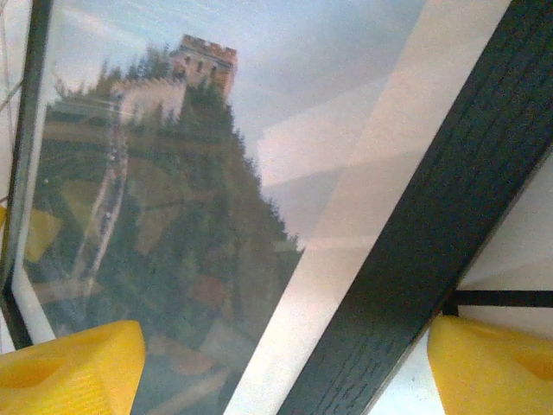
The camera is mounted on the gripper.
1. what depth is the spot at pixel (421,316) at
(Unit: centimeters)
9.4 centimeters
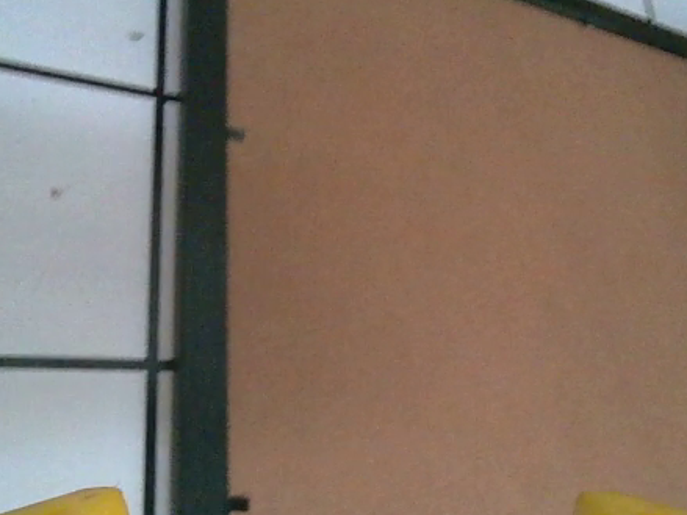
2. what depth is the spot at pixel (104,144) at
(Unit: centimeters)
21.5 centimeters
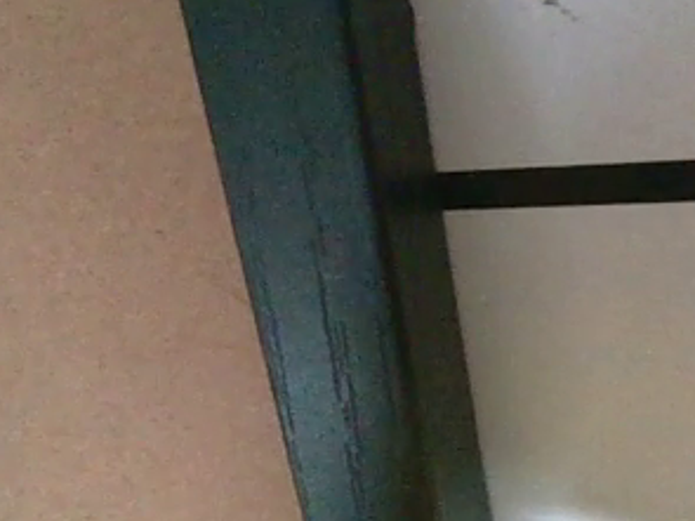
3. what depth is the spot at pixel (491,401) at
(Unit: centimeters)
9.6 centimeters
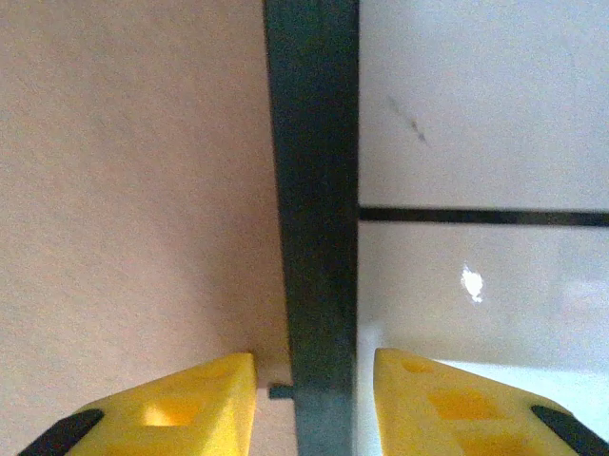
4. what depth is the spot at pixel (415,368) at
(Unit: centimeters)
7.9 centimeters
